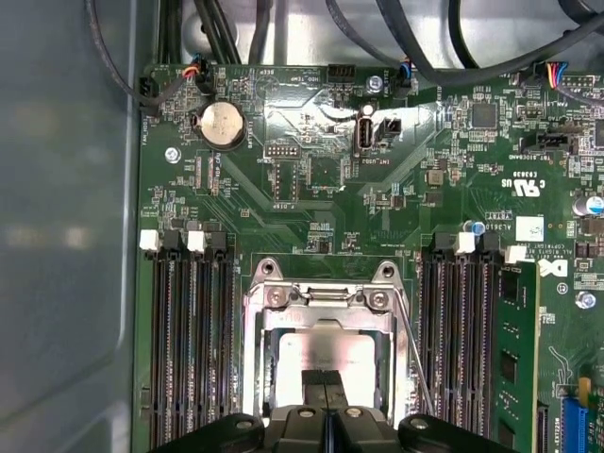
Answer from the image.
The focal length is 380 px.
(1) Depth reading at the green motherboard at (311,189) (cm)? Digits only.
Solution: 17.6
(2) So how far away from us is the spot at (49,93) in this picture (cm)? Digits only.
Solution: 11.9
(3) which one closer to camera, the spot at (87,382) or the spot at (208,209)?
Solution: spot at (87,382)
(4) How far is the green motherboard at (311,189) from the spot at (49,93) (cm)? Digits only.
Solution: 10.6
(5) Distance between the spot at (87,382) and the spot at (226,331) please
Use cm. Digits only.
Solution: 5.8
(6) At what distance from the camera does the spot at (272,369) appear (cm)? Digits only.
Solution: 17.2
